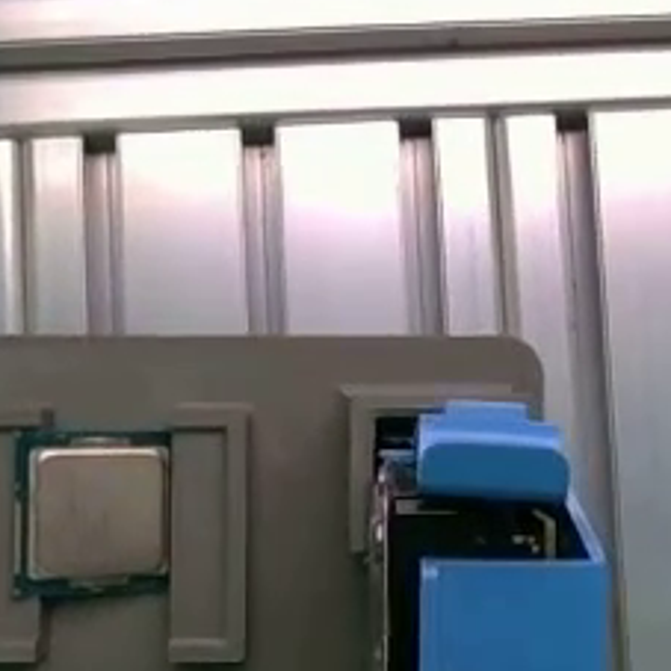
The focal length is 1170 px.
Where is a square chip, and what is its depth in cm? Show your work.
Pixel: (96, 492)
Edge pixels: (91, 436), (91, 589)
Size in pixels = 589 - 436 = 153 px
Physical size ≈ 3.6 cm
Depth = focal length * physical size / size in pixels = 1170 * 3.6 / 153 = 27.5 cm
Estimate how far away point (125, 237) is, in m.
0.293
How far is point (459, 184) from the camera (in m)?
0.298
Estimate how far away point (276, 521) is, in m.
0.281
